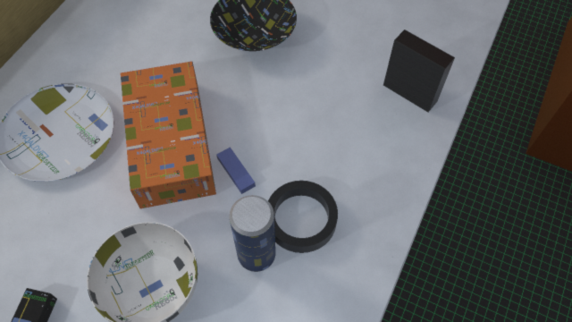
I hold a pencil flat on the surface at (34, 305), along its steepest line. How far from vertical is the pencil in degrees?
90°.
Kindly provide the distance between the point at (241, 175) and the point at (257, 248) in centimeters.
16.5 centimetres.
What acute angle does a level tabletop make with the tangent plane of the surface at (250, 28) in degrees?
0°.
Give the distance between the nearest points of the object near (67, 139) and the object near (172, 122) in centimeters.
2.5 centimetres.
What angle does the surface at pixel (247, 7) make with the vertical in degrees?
51°.
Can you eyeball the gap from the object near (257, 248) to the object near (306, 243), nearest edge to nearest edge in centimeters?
0.4 centimetres.
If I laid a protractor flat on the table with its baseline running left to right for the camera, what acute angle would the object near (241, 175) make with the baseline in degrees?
57°.
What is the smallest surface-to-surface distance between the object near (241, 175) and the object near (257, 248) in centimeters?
6.9 centimetres.
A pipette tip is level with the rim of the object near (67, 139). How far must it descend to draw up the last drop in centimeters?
1.3 centimetres.
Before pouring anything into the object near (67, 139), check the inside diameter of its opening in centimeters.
17.5 centimetres.
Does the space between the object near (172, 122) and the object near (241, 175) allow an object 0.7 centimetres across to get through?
Yes.
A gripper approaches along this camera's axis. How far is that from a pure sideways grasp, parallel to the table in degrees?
60°.
